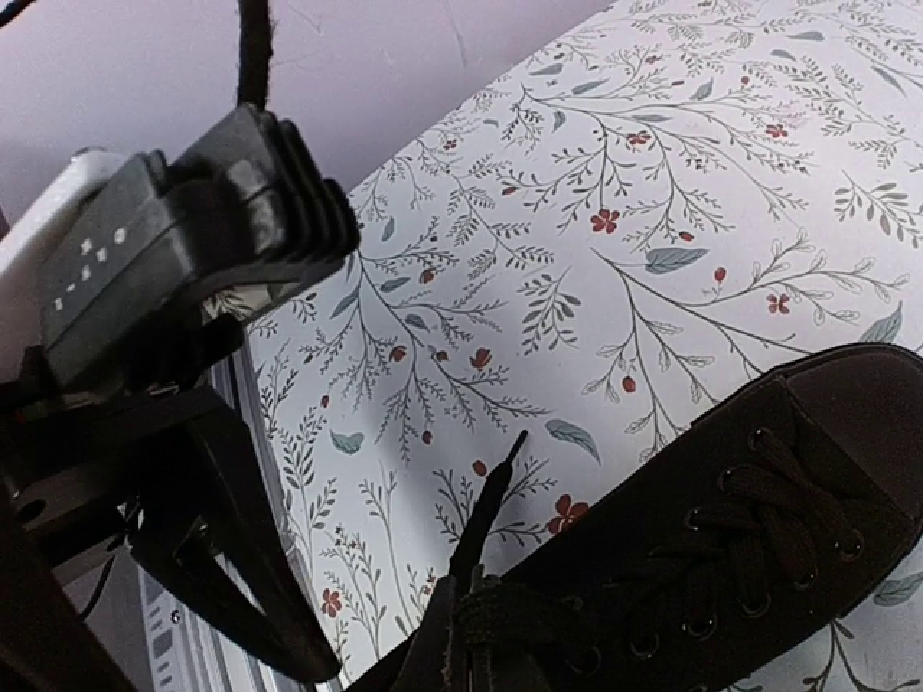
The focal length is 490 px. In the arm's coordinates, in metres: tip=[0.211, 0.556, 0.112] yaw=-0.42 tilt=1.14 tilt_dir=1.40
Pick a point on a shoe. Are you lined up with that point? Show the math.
Shoe: at (760, 526)
Going straight down, the gripper lands at: (535, 607)
Offset right in the picture ≈ 0.065 m
Offset up in the picture ≈ 0.012 m
Picture right, in the arm's axes = (cos(yaw), sin(yaw)) = (cos(-0.42), sin(-0.42)) = (0.913, -0.408)
Picture up, in the arm's axes = (-sin(yaw), cos(yaw)) = (0.408, 0.913)
Move = offset right * picture right + offset up * picture up = 0.065 * (0.913, -0.408) + 0.012 * (0.408, 0.913) = (0.064, -0.016) m
New position = tip + move = (0.211, 0.556) + (0.064, -0.016) = (0.275, 0.540) m
Distance to move = sqrt(0.064^2 + (-0.016)^2) = 0.066 m
Lined up (within 0.02 m)? 0.066 >= 0.02, so no
